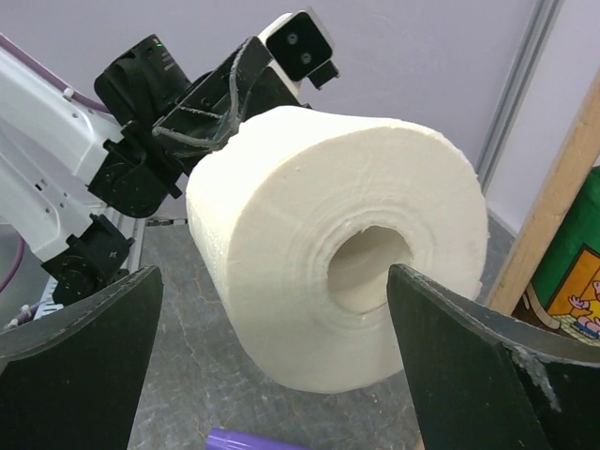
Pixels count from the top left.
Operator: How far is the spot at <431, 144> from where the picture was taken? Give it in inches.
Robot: 5.6 in
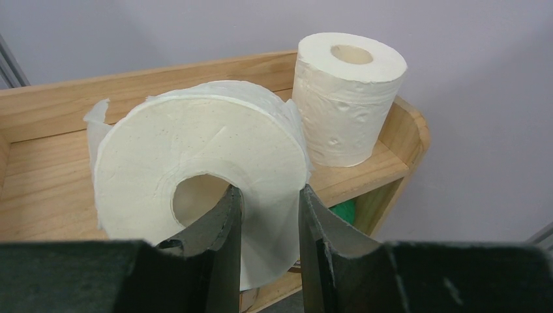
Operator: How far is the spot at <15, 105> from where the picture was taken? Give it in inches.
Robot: 10.2 in
